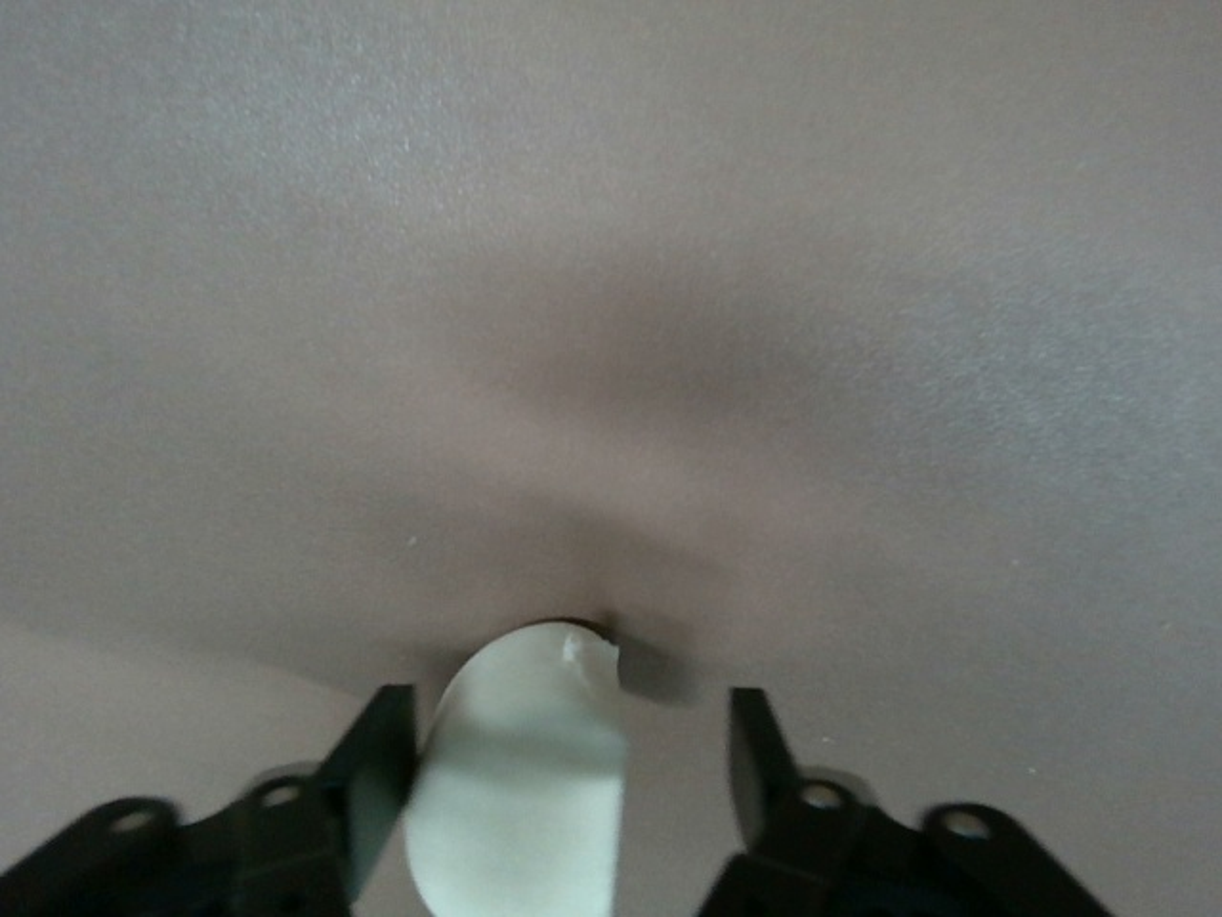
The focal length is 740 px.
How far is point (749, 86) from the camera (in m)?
0.126
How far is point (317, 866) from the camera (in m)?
0.090
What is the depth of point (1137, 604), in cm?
15.1
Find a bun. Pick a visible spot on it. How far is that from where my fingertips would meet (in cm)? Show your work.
Where the fingertips would meet: at (570, 746), depth ~ 16.4 cm
Bun: at (526, 784), depth ~ 13.0 cm
Forward = object depth - fingertip depth = 13.0 - 16.4 = -3.4 cm
Right of the fingertips ~ -0.6 cm
Down from the fingertips ~ -0.6 cm
Total distance = sqrt(forward**2 + right**2 + down**2) = sqrt((-3.4)**2 + (-0.6)**2 + (-0.6)**2) = 3.5 cm
